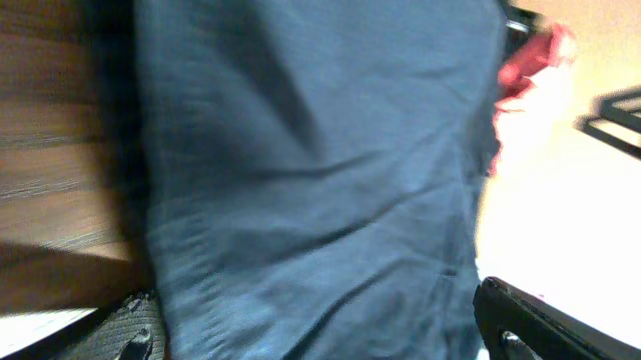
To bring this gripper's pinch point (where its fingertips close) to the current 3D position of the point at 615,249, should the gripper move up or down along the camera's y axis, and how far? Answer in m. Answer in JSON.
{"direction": "down", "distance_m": 0.128}

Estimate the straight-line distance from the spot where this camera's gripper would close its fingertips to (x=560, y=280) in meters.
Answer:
0.990

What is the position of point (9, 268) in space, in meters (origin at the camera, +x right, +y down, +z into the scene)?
(-0.065, 0.018, 0.067)

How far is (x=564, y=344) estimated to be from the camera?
0.062 m

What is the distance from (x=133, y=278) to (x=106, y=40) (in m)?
0.062

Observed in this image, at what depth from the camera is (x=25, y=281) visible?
70 millimetres

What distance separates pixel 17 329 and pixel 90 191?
0.032 m

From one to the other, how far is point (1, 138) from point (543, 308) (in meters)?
0.121

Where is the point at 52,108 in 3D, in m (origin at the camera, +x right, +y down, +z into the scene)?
(-0.059, -0.016, 0.070)

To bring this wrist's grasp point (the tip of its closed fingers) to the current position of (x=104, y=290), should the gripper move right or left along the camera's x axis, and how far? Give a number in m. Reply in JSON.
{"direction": "left", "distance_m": 0.055}

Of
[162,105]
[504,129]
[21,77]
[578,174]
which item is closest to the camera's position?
[21,77]

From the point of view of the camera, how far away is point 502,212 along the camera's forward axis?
0.873 m

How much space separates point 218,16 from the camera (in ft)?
0.306

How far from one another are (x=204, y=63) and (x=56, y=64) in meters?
0.034

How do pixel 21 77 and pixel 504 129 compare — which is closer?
pixel 21 77

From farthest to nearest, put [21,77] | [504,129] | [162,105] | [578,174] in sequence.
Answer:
[578,174] > [504,129] > [162,105] > [21,77]

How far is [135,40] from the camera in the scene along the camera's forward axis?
0.080m

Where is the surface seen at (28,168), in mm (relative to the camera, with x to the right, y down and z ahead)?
(-62, -3, 68)

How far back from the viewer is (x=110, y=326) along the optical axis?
0.069 m

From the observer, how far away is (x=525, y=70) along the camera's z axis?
0.538 m

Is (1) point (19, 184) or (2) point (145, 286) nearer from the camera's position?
(1) point (19, 184)

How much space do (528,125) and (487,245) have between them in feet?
1.443

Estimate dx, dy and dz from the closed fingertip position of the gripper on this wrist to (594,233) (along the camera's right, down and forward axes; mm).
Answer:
(651, 94, 676)

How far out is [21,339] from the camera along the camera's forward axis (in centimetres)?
7.0

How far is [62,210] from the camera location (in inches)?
2.91
